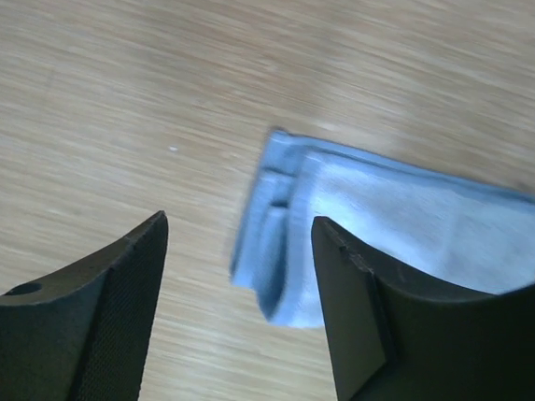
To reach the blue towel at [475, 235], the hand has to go right.
